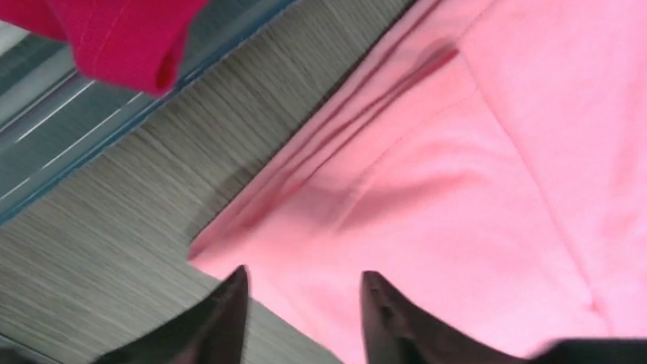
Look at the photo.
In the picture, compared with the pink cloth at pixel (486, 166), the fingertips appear lower.
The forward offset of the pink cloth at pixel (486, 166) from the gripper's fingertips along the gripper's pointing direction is 7.0 cm.
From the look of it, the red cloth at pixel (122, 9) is 7.6 cm from the camera.
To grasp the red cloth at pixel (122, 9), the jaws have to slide left.
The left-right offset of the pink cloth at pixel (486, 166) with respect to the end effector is 8.4 cm right.
